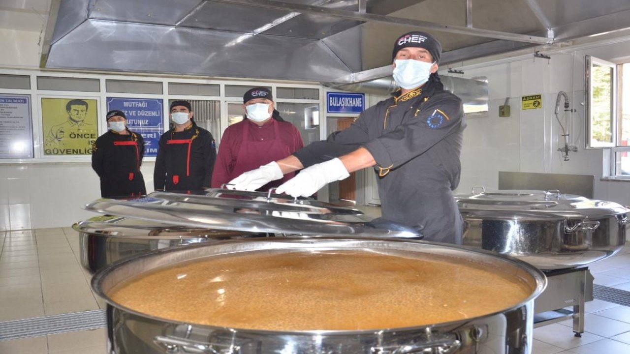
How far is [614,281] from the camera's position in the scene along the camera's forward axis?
14.8 feet

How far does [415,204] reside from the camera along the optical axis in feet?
5.94

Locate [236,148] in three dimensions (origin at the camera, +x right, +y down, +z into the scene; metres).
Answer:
(-0.51, -0.18, 3.30)

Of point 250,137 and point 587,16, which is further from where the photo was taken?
point 250,137

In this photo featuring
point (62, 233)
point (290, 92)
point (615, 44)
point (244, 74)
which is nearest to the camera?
point (244, 74)

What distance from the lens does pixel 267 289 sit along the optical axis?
47.2 inches

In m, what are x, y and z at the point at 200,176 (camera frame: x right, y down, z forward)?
(-0.94, -0.01, 4.19)

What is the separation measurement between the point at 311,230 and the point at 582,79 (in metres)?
6.58

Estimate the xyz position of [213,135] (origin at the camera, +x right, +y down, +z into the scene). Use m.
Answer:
(-1.74, -0.71, 8.72)

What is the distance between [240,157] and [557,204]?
1.90 meters

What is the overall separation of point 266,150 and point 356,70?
776 millimetres

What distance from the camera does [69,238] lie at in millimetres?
6918

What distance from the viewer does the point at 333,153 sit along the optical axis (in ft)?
6.79

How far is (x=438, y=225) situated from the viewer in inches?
70.6

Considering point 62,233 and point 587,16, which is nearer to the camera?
point 587,16

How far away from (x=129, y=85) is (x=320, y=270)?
7703 millimetres

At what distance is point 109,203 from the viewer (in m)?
1.36

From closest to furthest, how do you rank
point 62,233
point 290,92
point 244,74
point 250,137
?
point 244,74 → point 250,137 → point 62,233 → point 290,92

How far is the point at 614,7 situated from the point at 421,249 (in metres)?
1.67

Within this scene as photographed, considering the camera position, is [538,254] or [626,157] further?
[626,157]

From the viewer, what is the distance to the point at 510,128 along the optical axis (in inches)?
300

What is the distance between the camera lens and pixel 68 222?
8.10 metres

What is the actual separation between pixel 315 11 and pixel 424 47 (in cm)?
72
